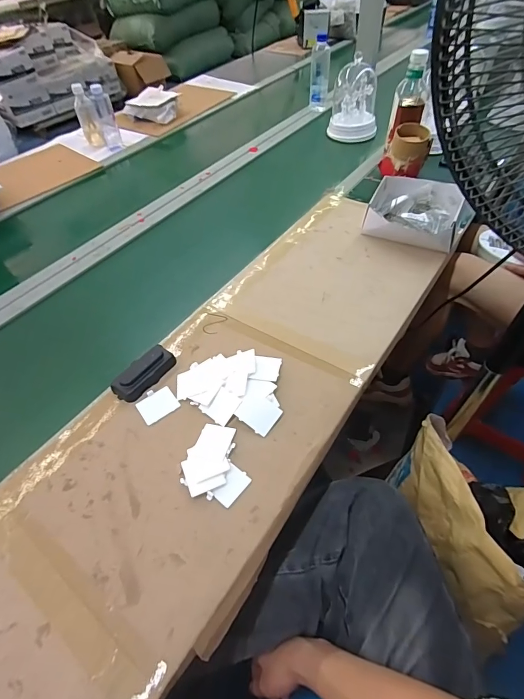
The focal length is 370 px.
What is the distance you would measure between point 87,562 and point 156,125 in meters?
1.43

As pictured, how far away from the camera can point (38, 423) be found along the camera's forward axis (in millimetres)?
831

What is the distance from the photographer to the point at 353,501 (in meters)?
0.54

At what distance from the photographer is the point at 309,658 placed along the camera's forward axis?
0.47m

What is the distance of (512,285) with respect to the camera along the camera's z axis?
862mm

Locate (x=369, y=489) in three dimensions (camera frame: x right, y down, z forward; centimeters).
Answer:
(15.6, 20.2, 54.3)

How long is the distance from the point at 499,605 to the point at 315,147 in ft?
4.14

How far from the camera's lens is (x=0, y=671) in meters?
0.38

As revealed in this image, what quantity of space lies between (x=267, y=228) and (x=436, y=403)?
2.999 feet

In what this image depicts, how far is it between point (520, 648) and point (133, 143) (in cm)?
183.5

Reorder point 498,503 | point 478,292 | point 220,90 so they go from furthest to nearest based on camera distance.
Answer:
1. point 220,90
2. point 478,292
3. point 498,503

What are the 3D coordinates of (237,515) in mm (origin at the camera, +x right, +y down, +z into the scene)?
(-31, 207, 468)

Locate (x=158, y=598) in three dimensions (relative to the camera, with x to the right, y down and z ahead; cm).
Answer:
(-11.5, 27.5, 41.4)

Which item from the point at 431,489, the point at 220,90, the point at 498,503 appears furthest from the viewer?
the point at 220,90

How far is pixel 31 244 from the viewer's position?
111.4 cm

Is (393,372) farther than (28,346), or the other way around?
(393,372)

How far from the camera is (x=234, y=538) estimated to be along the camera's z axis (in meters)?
0.45

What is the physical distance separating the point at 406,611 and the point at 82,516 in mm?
421

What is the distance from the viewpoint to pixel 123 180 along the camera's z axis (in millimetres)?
1284

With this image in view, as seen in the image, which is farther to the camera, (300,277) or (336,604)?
(300,277)

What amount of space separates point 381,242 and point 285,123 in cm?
81.2

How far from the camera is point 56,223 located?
1.15m

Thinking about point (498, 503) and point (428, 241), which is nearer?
point (498, 503)
